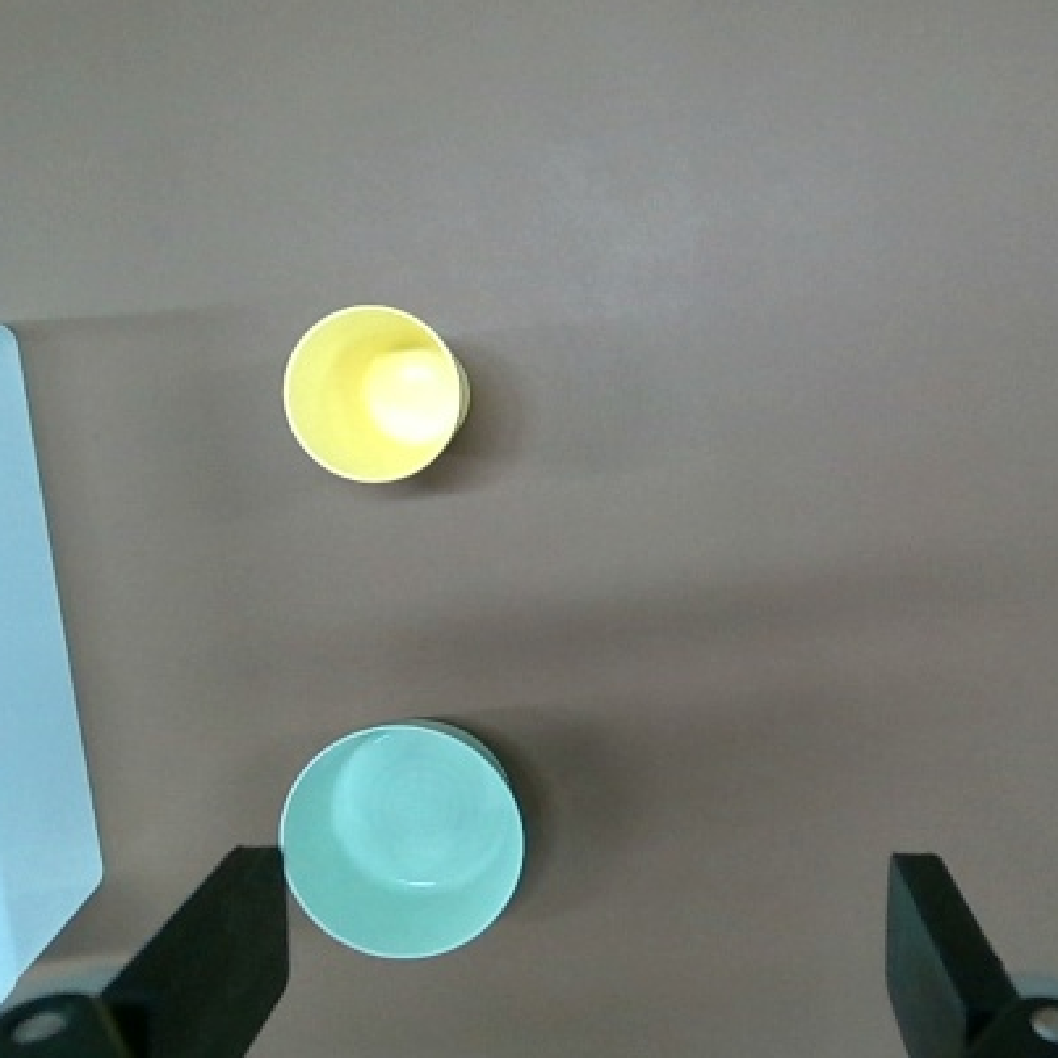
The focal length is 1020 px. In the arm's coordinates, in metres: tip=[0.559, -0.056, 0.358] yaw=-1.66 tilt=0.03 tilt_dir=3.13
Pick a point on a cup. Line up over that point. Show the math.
Cup: pixel (371, 387)
Where the gripper would land: (636, 519)
Error right in the image ≈ -0.134 m
Error up in the image ≈ 0.071 m
Image right, in the arm's axes = (cos(yaw), sin(yaw)) = (cos(-1.66), sin(-1.66)) = (-0.089, -0.996)
Image up, in the arm's axes = (-sin(yaw), cos(yaw)) = (0.996, -0.089)
Move = error right × image right + error up × image up = -0.134 × (-0.089, -0.996) + 0.071 × (0.996, -0.089) = (0.083, 0.127) m
Target = tip + move = (0.559, -0.056) + (0.083, 0.127) = (0.642, 0.071) m
Distance to move = √(0.083² + 0.127²) = 0.152 m
Lined up already (within 0.02 m)? 0.152 ≥ 0.02, so no
